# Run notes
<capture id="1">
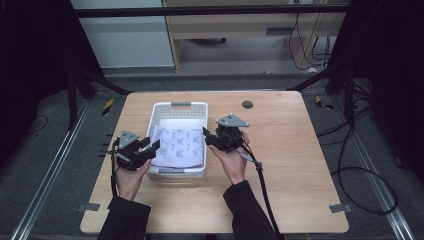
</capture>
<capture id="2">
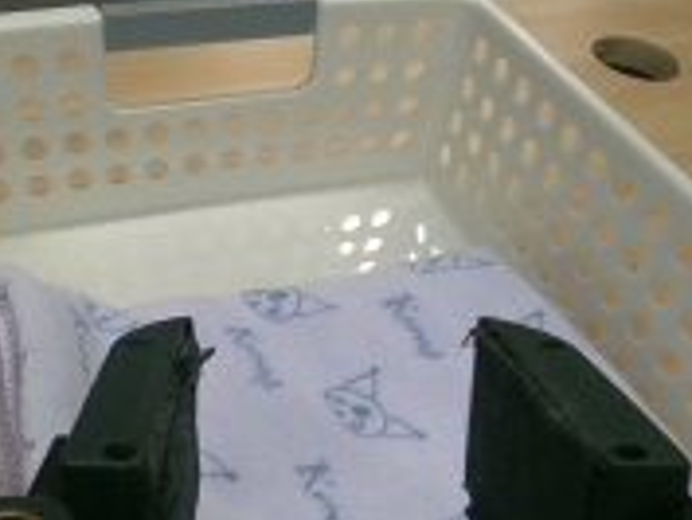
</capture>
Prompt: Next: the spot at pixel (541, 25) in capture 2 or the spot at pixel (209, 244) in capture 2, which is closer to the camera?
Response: the spot at pixel (209, 244) in capture 2

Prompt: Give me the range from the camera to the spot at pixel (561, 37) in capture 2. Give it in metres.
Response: around 0.517 m

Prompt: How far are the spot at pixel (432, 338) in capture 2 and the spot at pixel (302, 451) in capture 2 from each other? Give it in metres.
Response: around 0.063 m

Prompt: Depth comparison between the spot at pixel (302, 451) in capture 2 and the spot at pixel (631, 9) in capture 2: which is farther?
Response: the spot at pixel (631, 9) in capture 2

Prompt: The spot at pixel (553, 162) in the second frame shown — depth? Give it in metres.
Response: around 0.305 m

